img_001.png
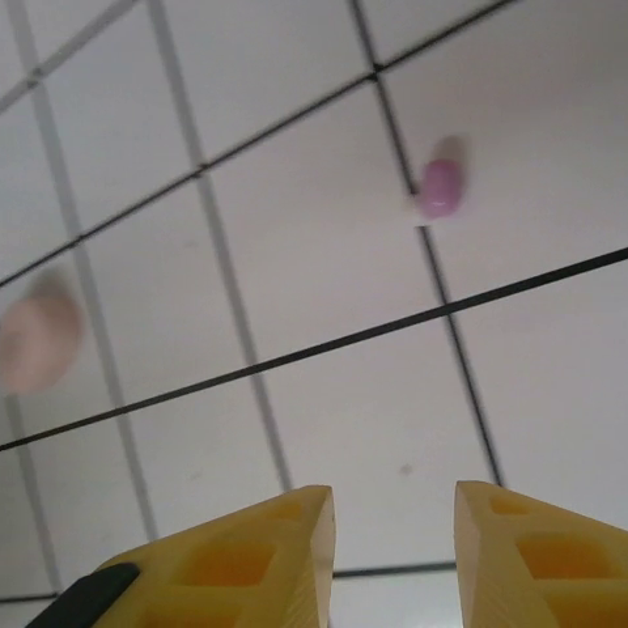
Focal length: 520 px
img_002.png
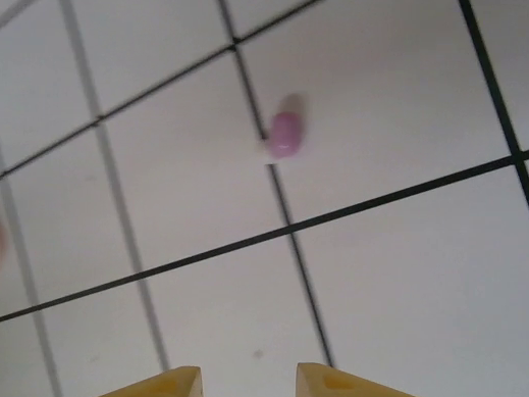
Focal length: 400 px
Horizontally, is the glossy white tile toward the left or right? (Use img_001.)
Right
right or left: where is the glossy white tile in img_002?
Right
